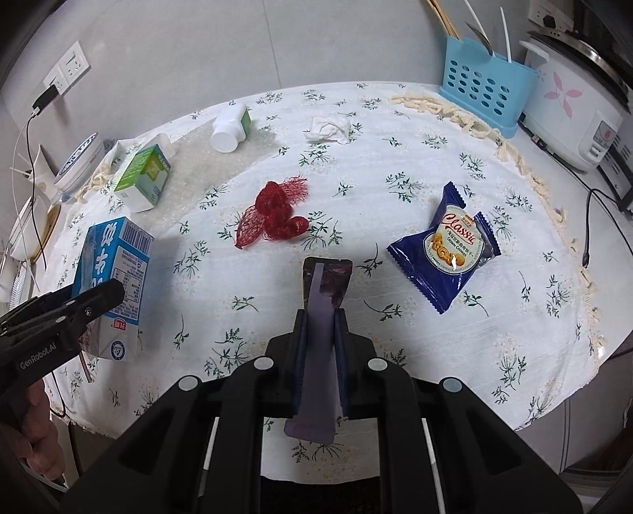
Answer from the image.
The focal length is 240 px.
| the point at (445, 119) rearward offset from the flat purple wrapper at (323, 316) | 18.5 centimeters |
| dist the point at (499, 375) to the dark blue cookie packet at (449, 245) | 11.6 centimeters |
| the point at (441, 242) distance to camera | 16.9 centimeters |
